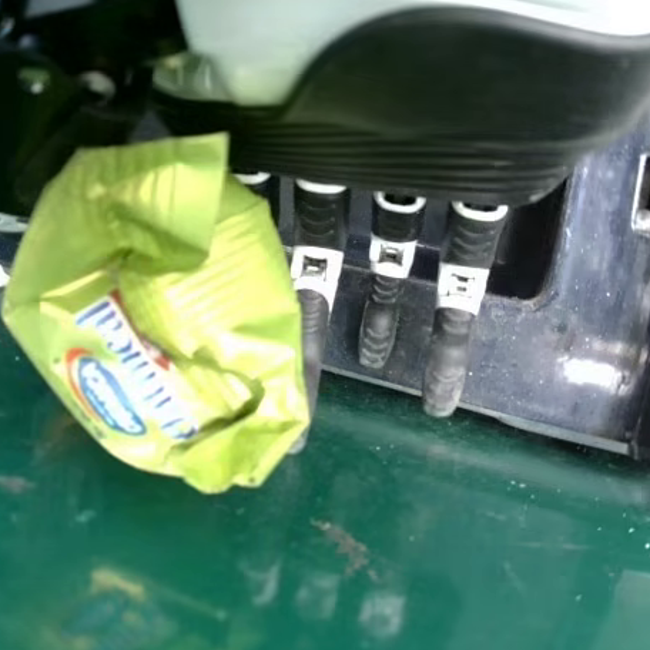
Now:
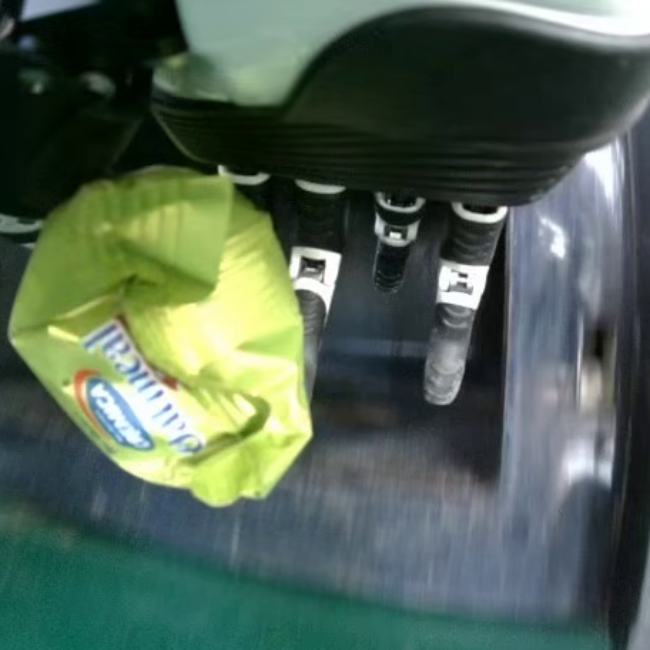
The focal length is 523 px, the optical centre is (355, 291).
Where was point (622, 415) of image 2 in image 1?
out of view
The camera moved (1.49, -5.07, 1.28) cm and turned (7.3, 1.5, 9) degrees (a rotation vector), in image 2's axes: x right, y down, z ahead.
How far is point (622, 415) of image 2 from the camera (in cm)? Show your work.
Same point in image 1: out of view, so can't triangulate
Estimated depth ≈ 13.0 cm
